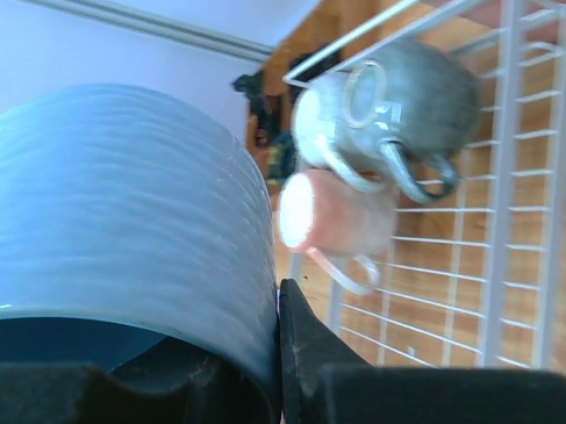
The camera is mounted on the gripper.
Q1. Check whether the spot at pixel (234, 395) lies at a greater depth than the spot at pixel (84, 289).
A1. Yes.

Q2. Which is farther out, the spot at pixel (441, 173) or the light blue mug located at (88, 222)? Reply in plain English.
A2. the spot at pixel (441, 173)

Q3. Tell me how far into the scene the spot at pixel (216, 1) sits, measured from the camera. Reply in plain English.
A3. Roughly 0.803m from the viewpoint.

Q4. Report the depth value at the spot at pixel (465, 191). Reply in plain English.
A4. Around 0.422m.

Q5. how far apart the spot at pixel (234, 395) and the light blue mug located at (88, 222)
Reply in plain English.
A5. 0.054m

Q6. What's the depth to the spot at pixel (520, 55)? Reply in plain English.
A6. It's about 0.268m away.

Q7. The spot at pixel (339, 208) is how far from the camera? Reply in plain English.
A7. I'd say 0.414m.

